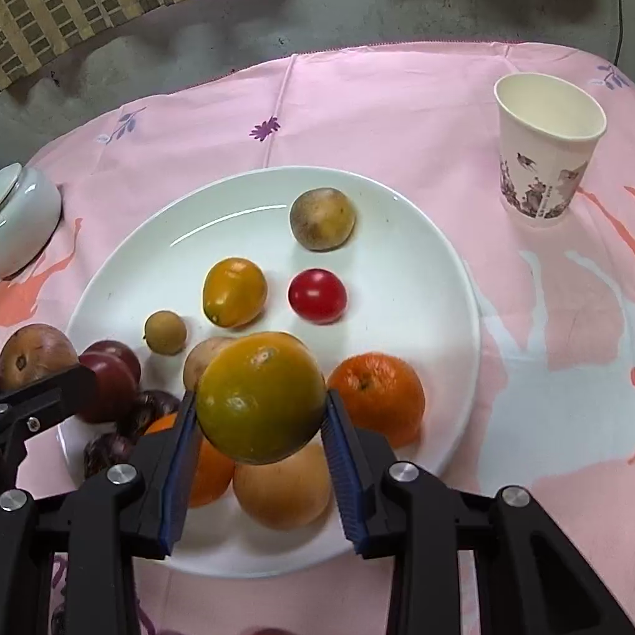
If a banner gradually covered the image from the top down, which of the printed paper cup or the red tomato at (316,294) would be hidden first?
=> the printed paper cup
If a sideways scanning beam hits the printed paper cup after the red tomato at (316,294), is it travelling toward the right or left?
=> right
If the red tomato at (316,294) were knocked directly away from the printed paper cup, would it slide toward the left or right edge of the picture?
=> left
